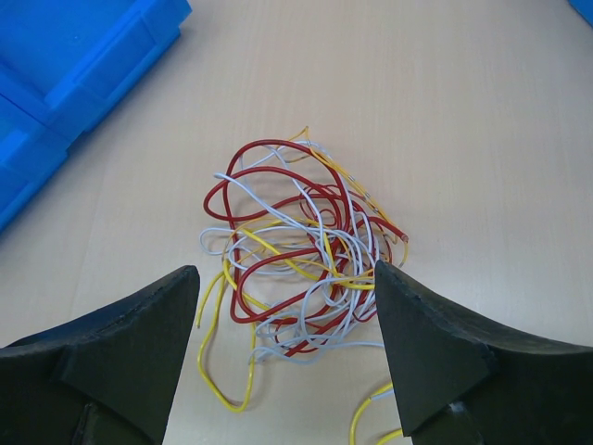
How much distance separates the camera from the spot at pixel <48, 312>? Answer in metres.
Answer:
It's roughly 0.283 m from the lens.
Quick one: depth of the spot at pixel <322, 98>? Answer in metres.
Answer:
The spot at pixel <322, 98> sits about 0.294 m away.
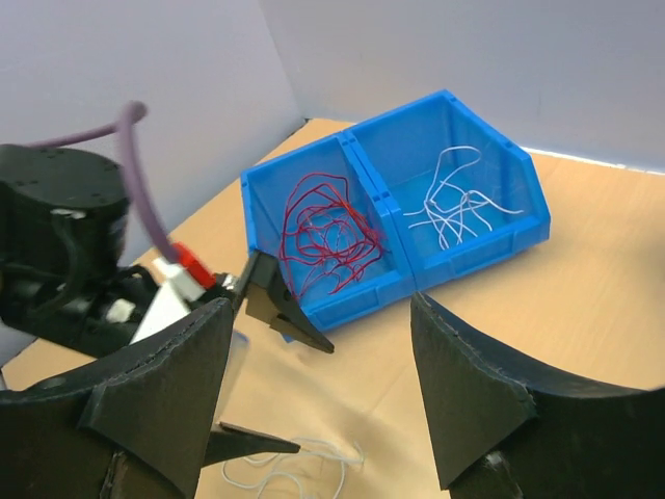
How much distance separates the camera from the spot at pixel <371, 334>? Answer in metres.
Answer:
It's roughly 0.448 m from the lens.
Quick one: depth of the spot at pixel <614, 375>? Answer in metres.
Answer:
The spot at pixel <614, 375> sits about 0.345 m away.
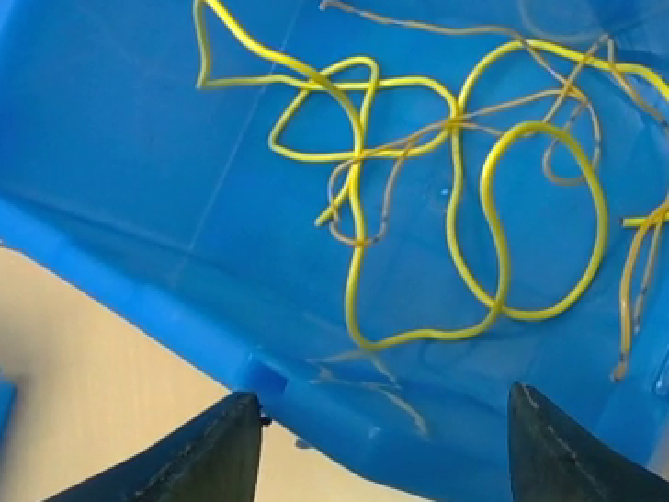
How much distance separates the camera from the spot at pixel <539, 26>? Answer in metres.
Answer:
It's roughly 0.241 m from the lens.
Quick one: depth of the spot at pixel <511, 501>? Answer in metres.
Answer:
The spot at pixel <511, 501> sits about 0.154 m away.
